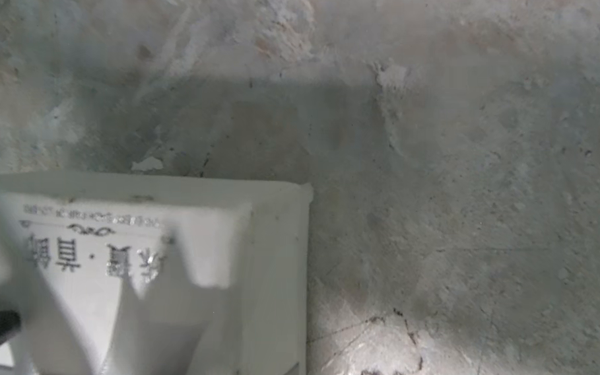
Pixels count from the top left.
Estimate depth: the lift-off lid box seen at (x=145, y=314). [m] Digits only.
0.107

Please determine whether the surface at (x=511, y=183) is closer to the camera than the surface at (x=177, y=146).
Yes

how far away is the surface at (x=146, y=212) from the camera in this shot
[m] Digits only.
0.105

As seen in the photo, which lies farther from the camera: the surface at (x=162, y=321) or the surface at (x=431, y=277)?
surface at (x=431, y=277)

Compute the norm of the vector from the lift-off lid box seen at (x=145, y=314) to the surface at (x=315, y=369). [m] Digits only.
0.060

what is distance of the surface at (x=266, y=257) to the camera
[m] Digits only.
0.110

